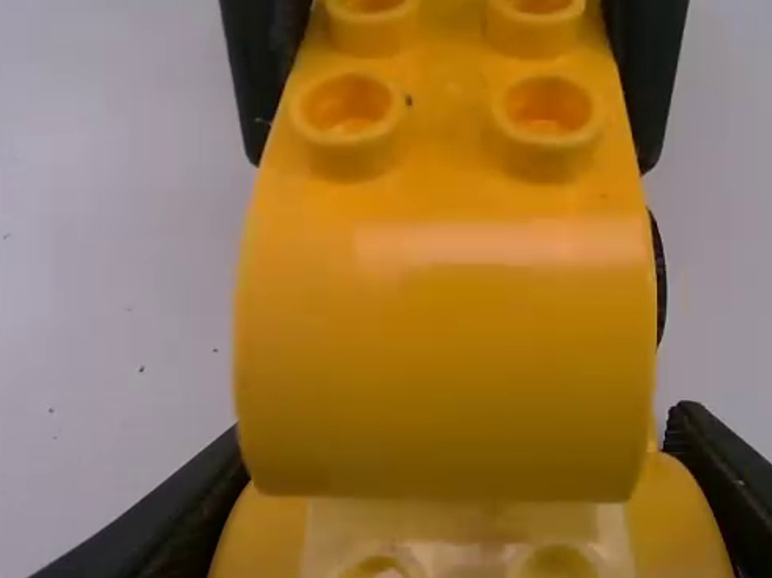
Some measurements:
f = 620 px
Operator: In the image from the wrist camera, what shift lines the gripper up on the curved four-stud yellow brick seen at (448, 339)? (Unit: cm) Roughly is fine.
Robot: Left by 0 cm, up by 4 cm
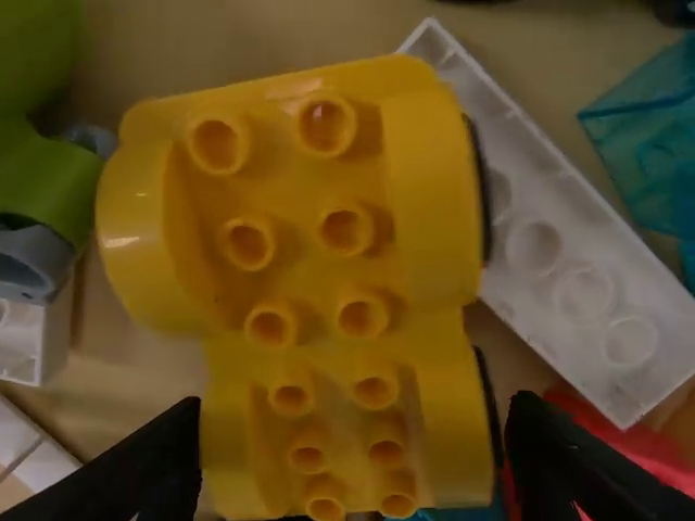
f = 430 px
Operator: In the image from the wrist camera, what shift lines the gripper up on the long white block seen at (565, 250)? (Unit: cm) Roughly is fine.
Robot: Right by 5 cm, up by 3 cm
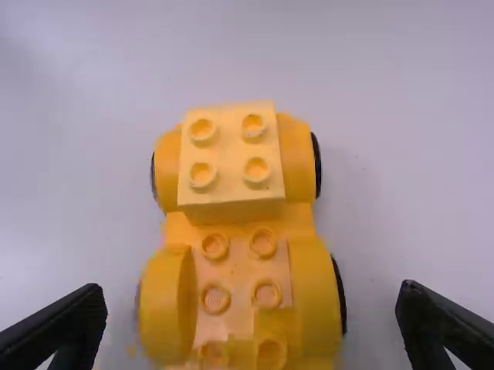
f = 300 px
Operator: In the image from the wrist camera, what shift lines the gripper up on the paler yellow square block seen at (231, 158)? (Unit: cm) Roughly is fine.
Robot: Left by 1 cm, up by 4 cm
